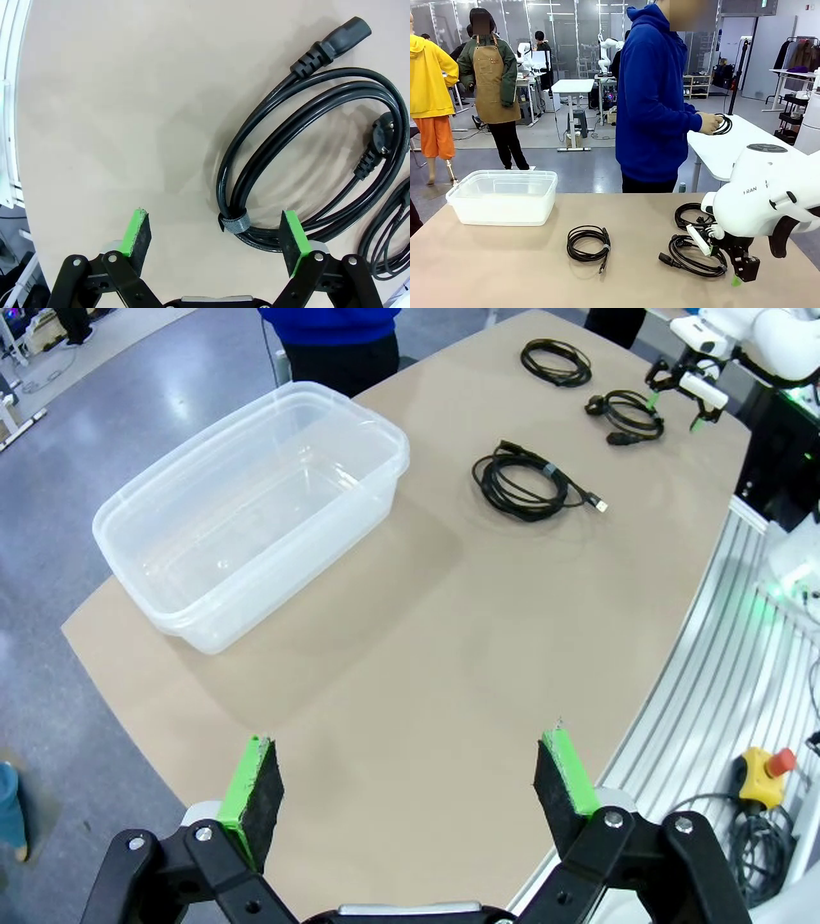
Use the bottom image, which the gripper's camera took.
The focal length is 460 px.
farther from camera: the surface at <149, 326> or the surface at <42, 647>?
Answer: surface at <149, 326>
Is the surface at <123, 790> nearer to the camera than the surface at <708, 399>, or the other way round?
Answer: surface at <708, 399>
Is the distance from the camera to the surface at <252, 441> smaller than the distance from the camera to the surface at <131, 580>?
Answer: no
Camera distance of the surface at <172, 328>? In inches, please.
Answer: 97.7
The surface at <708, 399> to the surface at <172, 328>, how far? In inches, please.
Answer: 132.0
